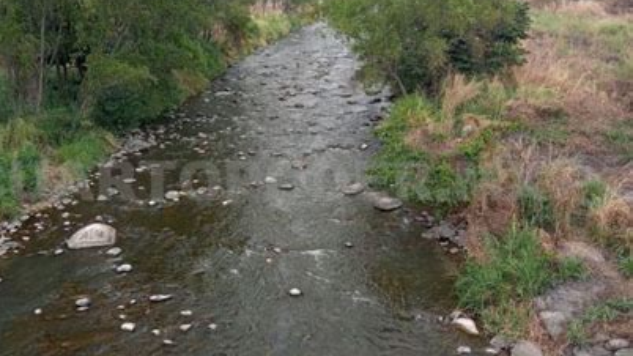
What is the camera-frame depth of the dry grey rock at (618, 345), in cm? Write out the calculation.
Edge pixels: (607, 347), (629, 341)
Actual size parallel to the image plane ≈ 28.7 cm
Size in pixels = √((629 − 607)² + (347 − 341)²) = 23 px
Focal length ≈ 590 px
Distance from the camera = focal length × actual size / size in pixels = 590 × 28.7 / 23 = 736.2 cm
